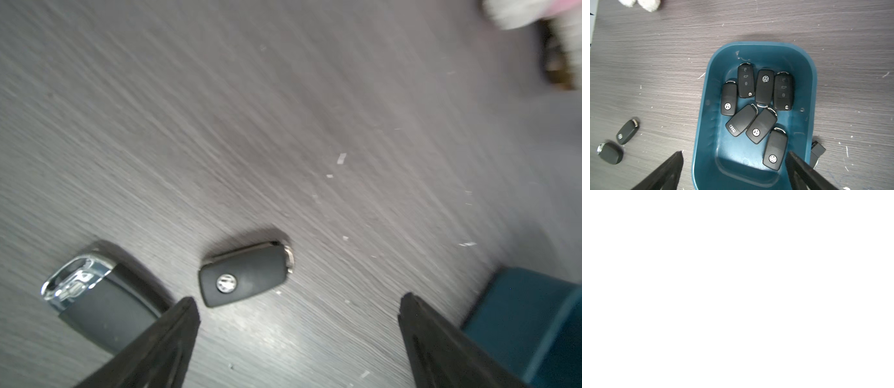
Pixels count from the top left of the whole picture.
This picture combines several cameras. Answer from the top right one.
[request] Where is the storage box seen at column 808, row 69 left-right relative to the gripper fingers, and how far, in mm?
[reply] right: 98 millimetres
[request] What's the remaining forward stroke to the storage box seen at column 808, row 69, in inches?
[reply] approximately 3.4 inches
